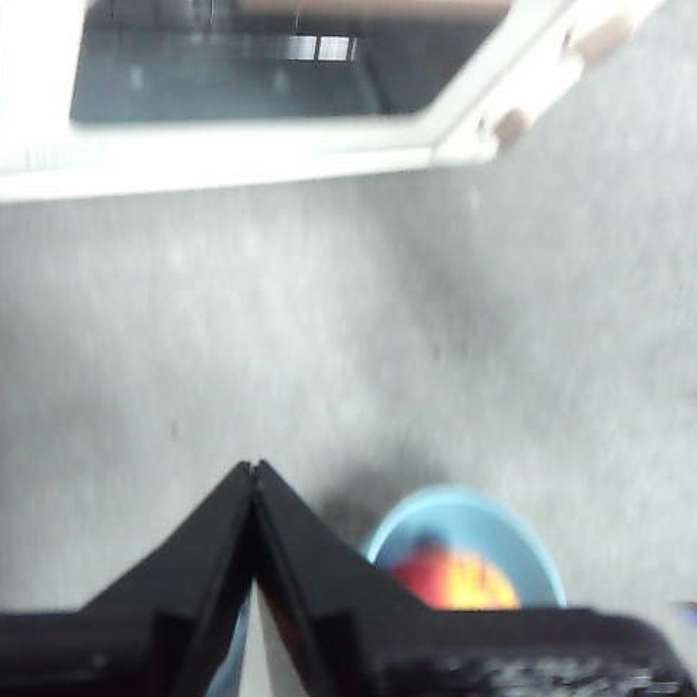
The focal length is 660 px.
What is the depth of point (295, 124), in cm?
38.3
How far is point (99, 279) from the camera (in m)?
0.376
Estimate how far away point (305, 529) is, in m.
0.100
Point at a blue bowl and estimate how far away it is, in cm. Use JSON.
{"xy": [452, 516], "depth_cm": 36.5}
